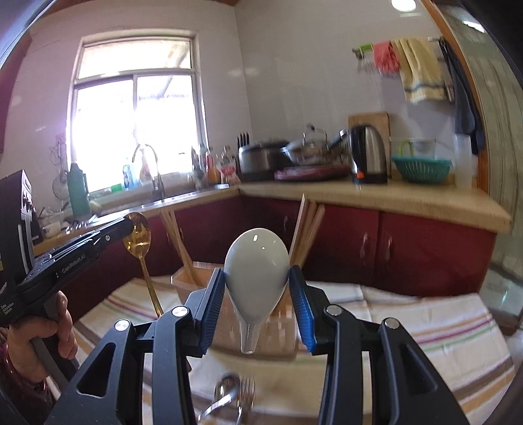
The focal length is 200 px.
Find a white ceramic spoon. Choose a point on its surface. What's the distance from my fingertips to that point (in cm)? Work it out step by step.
Where the fingertips would meet: pixel (257, 279), depth ≈ 12.9 cm
White ceramic spoon: pixel (257, 260), depth ≈ 11.4 cm
Ahead = object depth − fingertip depth = 11.4 − 12.9 = -1.5 cm
Right of the fingertips ≈ 0.0 cm
Down from the fingertips ≈ -1.6 cm
Total distance = √(ahead² + right² + down²) = √((-1.5)² + 0.0² + (-1.6)²) = 2.2 cm
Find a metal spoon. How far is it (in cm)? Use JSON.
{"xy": [227, 388], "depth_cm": 21.8}
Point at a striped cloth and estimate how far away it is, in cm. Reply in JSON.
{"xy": [291, 387], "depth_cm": 21.8}
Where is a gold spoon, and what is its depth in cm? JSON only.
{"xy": [137, 242], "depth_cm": 19.7}
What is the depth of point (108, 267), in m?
0.685
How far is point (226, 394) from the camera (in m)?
0.213
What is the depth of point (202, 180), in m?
1.373
